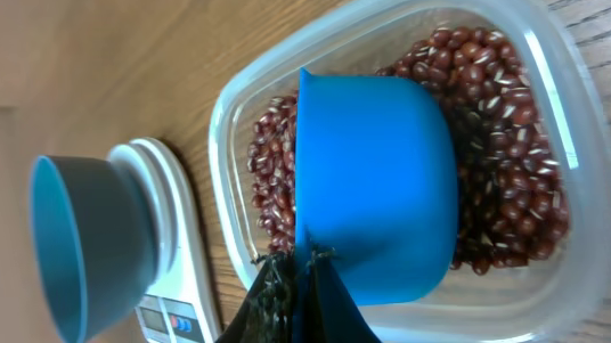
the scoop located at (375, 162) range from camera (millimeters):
103
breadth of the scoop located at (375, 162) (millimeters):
47
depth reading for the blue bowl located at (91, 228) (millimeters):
275
